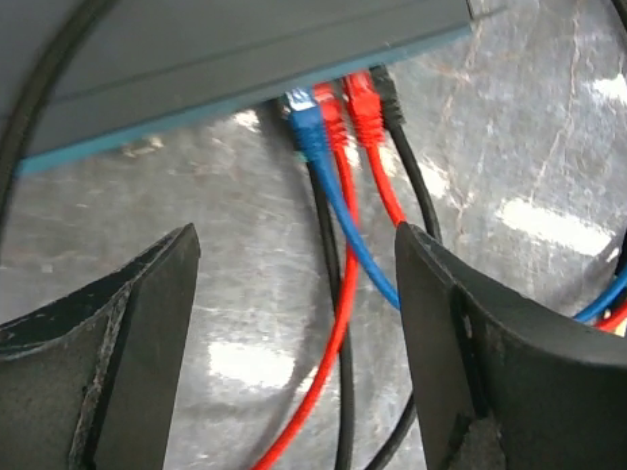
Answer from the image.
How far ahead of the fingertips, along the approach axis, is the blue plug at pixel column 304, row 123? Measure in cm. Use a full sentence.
Counting only the direction the gripper points, the blue plug at pixel column 304, row 123 is ahead of the jaw tips by 7.8 cm.
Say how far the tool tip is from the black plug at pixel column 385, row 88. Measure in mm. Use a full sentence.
Distance from the claw tips to the black plug at pixel column 385, row 88 is estimated at 116 mm.
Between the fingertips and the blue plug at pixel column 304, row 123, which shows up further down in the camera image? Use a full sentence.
In the camera image, the fingertips appear further down.
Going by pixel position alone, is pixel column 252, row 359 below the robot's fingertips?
Yes.
